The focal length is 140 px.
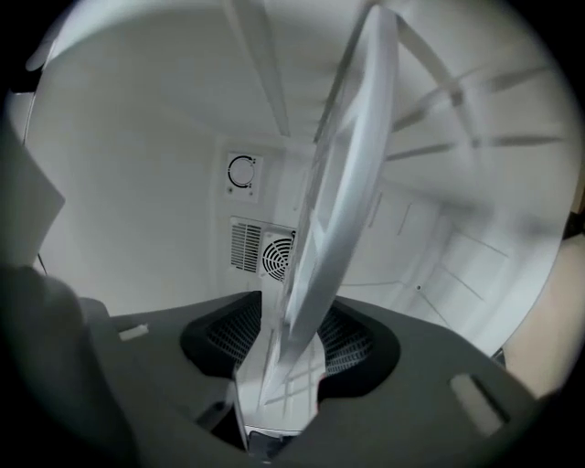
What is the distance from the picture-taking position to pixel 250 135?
0.165m

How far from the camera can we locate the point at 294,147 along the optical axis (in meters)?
0.172

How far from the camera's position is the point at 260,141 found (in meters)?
0.170

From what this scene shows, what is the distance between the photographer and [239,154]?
0.178 metres

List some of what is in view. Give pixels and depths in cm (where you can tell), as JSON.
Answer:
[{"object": "white shelf", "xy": [345, 184]}, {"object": "round vent", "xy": [274, 255], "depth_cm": 22.1}]

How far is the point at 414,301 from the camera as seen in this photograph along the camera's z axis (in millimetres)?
208

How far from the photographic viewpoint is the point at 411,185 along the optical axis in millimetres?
180

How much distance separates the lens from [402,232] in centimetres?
20.6

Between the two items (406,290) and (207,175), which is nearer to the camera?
(207,175)

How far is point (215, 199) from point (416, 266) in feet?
1.279

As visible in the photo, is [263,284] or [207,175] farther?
[263,284]

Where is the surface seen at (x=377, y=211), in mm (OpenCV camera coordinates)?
(135, -31, 199)

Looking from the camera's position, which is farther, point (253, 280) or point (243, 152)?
point (253, 280)

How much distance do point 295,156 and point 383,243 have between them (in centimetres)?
20.2

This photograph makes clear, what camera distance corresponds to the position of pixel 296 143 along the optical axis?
16.8cm

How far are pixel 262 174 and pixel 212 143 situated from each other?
0.304ft

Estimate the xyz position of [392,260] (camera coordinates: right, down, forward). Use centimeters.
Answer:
(18.9, 5.7, 22.4)

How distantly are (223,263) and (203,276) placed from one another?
6.0 cm
